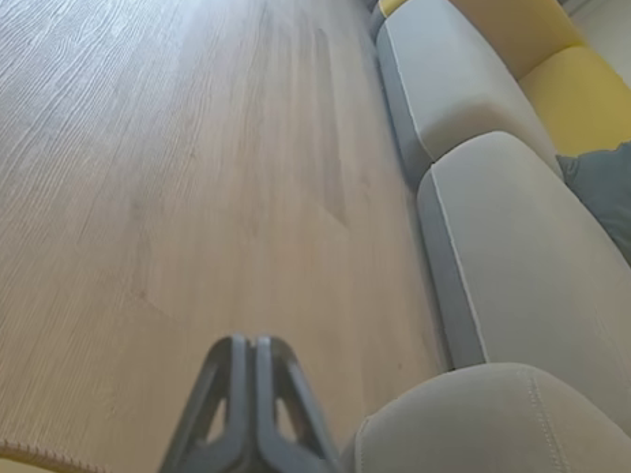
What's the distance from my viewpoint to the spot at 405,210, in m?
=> About 1.846 m from the camera.
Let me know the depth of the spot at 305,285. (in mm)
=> Somewhere near 1166 mm.
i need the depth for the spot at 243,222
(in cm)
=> Roughly 113.2 cm.
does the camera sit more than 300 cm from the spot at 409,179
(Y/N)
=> N
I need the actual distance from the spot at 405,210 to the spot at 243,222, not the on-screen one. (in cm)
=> approx 80.3 cm
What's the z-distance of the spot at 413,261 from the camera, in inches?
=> The camera is 65.1 in from the spot at 413,261.
